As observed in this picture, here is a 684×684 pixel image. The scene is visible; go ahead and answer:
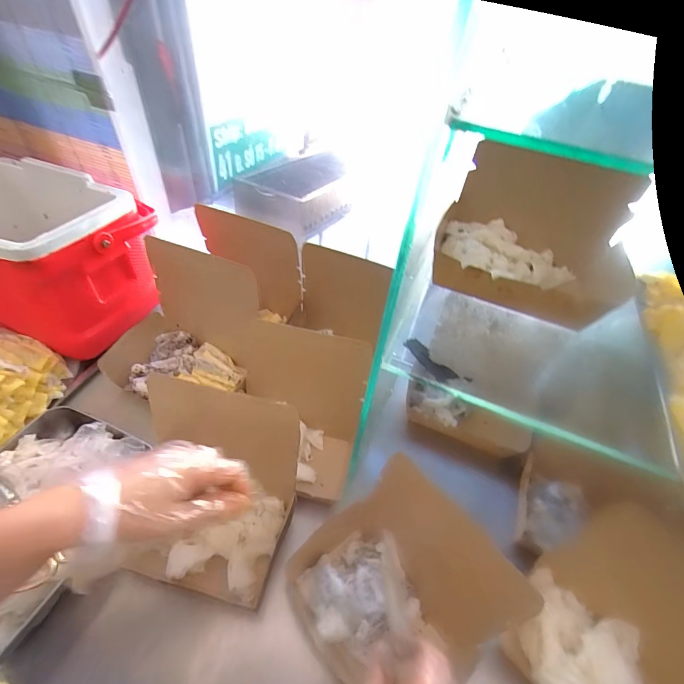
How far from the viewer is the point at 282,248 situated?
60.8 cm

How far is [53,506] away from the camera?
0.884 ft

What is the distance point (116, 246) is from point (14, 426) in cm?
28.7

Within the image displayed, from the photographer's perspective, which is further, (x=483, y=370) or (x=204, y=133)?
(x=204, y=133)

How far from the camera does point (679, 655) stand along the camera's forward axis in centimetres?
39.7

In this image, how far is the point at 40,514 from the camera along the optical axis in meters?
0.267

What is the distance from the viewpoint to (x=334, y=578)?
0.426 meters

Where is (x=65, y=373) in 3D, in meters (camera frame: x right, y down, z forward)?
(-0.432, 0.050, 0.574)

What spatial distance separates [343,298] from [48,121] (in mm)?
565

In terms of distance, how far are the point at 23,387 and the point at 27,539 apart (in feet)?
1.108

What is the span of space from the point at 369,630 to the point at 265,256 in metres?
0.546

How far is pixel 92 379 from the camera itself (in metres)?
0.574

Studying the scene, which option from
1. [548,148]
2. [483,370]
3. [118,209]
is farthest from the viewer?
[118,209]

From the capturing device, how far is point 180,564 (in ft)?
1.345

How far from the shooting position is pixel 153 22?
116.9 cm

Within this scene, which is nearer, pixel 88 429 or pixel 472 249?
pixel 472 249

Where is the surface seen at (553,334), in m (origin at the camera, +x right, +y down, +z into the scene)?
(0.222, -0.007, 0.384)

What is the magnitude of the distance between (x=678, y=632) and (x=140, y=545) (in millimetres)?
612

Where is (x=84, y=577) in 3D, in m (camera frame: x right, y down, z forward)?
(-0.199, 0.182, 0.284)

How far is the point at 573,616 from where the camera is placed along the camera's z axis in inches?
16.63

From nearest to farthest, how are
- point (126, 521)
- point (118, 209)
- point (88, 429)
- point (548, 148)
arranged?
point (548, 148) → point (126, 521) → point (88, 429) → point (118, 209)

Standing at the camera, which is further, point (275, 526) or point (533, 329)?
point (275, 526)

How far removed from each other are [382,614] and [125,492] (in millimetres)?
302
